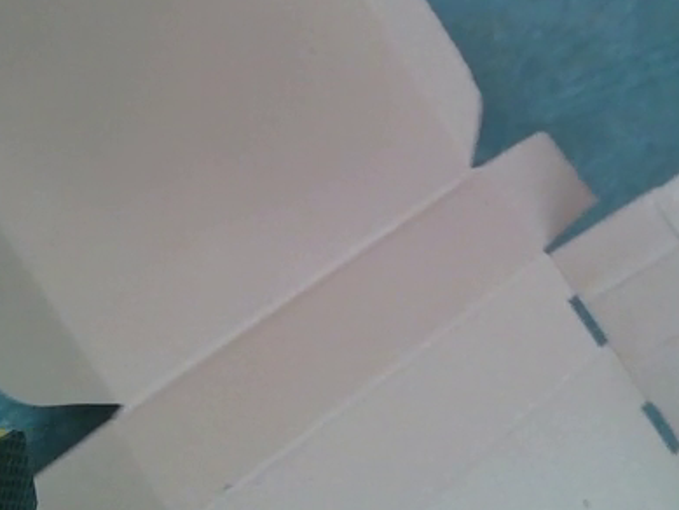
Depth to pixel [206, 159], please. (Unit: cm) 21.5 cm
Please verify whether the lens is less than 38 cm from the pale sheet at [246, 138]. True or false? true
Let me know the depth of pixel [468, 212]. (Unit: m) 0.226 m
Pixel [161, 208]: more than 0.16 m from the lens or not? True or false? true
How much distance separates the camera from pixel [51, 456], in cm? 24.1 cm
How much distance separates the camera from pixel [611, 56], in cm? 53.0 cm
